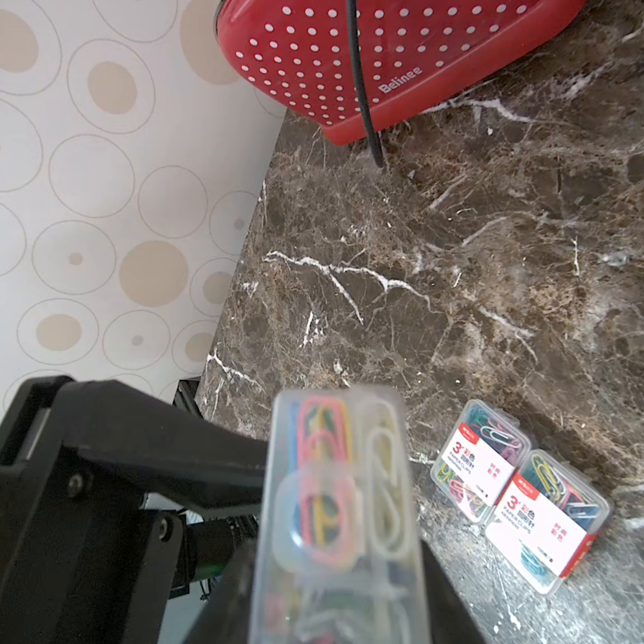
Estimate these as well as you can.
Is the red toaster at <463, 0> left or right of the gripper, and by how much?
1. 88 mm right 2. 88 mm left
1
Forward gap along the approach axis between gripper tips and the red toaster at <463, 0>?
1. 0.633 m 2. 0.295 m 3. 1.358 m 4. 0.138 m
2
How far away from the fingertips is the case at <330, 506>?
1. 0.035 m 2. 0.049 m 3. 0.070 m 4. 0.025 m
1
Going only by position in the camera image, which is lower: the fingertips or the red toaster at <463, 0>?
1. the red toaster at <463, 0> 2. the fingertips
2
